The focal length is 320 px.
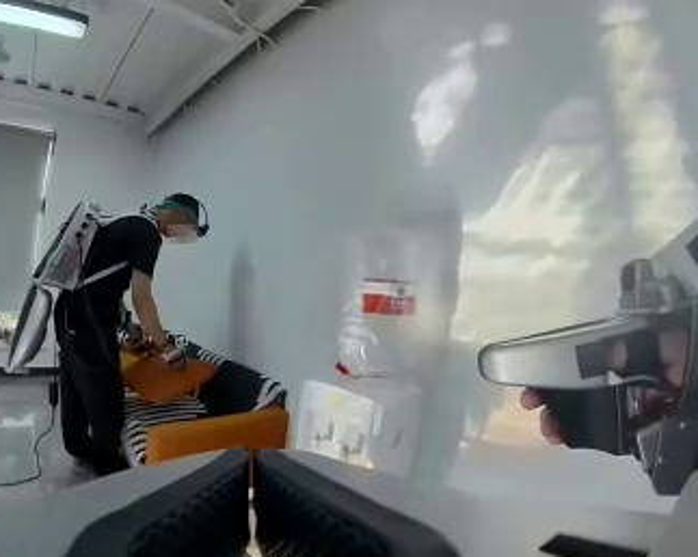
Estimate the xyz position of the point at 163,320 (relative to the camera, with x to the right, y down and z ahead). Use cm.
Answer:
(-158.9, 37.0, 249.0)

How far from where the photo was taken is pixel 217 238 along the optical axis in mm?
2044

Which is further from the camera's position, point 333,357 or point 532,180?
point 333,357

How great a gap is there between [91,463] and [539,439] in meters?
1.950

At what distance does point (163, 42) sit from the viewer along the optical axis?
1858 mm

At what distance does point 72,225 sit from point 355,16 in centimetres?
168.0

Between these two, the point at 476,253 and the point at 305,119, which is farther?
the point at 305,119

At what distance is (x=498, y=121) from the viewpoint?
1.042m

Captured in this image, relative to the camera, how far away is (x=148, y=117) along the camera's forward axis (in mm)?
2870

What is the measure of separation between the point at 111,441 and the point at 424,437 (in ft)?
4.467

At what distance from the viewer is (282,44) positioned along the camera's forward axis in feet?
5.787

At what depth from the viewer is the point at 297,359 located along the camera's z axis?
4.968ft

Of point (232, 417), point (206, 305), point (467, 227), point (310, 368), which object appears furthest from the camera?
point (206, 305)

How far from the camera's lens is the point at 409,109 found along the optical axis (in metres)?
1.245

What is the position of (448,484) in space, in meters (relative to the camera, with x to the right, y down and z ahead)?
(0.371, 0.686, 1.029)

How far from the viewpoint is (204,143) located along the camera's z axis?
2.282 metres

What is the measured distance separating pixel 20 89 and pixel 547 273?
13.297ft

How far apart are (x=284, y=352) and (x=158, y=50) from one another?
2.463m

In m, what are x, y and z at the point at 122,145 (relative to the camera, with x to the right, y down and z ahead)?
(-2.348, -1.503, 2.803)

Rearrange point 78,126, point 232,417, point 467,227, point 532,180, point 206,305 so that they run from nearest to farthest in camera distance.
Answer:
point 532,180 → point 467,227 → point 232,417 → point 206,305 → point 78,126

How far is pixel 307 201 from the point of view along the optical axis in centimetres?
155.5

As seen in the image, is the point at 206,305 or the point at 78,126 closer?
the point at 206,305

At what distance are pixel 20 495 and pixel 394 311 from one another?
1.850 meters
